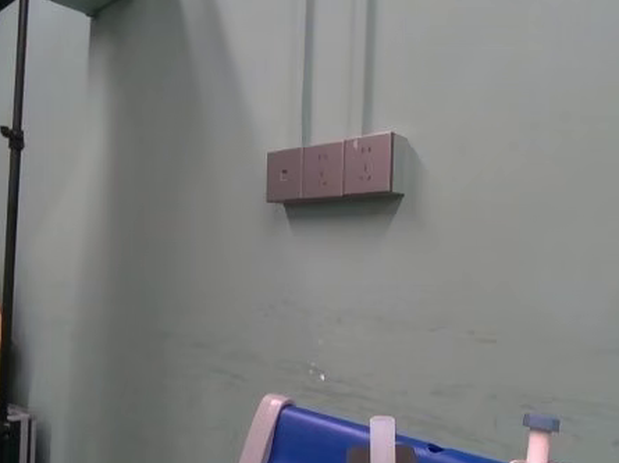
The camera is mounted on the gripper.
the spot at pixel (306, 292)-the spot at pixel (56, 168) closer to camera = spot at pixel (306, 292)
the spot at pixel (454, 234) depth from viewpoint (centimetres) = 74.0
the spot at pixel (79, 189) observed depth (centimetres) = 155.3
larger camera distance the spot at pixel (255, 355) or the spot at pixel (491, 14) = spot at pixel (255, 355)
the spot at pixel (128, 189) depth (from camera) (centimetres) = 136.3
